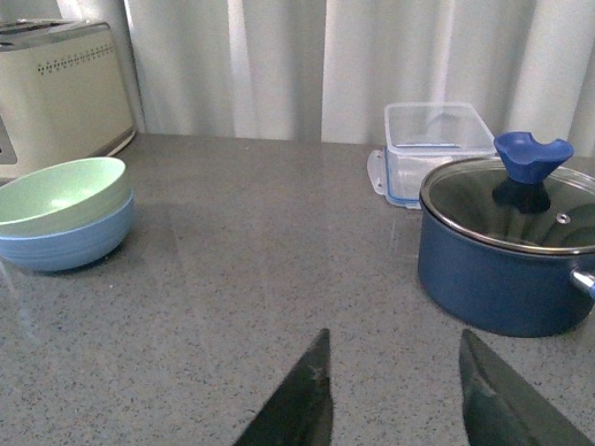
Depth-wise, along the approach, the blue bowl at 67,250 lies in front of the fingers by 267 mm.
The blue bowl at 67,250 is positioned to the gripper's left.
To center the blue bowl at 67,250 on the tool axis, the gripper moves 258 mm to the left and 142 mm down.
